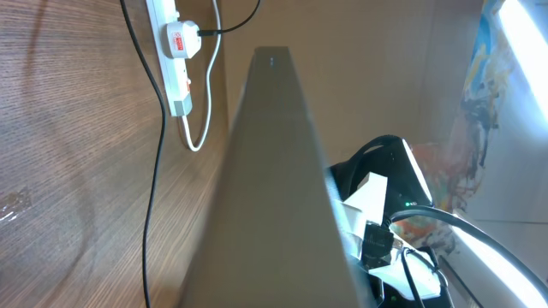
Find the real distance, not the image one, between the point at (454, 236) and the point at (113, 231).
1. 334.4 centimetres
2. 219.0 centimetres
1. 334.4 centimetres
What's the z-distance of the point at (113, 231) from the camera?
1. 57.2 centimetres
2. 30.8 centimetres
2. 30.8 centimetres
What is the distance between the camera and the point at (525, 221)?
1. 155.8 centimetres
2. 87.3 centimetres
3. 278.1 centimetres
3. 278.1 centimetres
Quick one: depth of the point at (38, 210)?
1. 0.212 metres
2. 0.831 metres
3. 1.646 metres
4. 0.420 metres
1. 0.212 metres
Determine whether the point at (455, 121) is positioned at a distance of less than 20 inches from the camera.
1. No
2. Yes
1. No
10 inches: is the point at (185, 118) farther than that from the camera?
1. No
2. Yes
2. Yes
